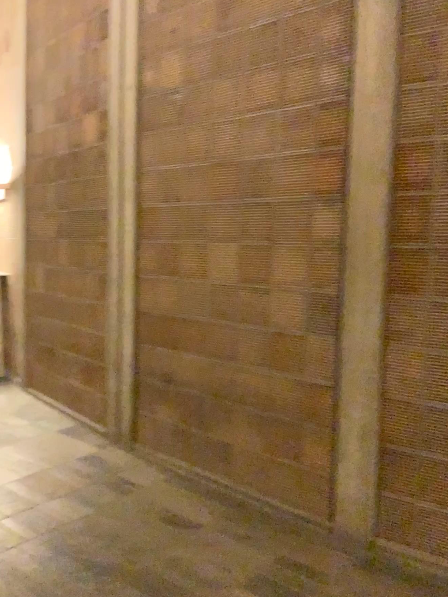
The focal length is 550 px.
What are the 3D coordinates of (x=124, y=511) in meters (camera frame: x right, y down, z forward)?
(-0.57, 1.22, 3.13)

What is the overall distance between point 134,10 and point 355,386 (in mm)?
3011

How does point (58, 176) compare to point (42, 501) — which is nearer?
point (42, 501)

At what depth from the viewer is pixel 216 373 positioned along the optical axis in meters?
3.51

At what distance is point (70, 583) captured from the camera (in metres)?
2.47

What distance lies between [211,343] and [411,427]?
1.33 meters

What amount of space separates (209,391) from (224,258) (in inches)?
34.4

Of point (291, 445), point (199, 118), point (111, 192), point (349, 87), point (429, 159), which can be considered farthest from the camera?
point (111, 192)

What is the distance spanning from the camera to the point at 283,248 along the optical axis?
3111mm

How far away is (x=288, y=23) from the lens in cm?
301

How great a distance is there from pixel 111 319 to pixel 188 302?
2.77 ft

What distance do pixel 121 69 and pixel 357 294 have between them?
8.14 ft

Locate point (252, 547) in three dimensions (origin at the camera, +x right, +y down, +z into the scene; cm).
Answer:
(15, 127, 281)

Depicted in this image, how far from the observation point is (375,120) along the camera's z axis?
8.83ft

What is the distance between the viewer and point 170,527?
2.98 metres

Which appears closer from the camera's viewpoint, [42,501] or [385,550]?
[385,550]

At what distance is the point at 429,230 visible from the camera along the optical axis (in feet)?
8.54

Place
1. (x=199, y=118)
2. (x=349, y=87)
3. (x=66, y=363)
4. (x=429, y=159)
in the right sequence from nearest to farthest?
(x=429, y=159) < (x=349, y=87) < (x=199, y=118) < (x=66, y=363)

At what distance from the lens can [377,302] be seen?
2760mm

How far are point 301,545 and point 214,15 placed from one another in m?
3.11

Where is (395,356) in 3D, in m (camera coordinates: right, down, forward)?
(0.85, 0.28, 2.73)

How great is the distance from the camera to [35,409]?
4919mm

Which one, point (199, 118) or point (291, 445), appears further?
point (199, 118)
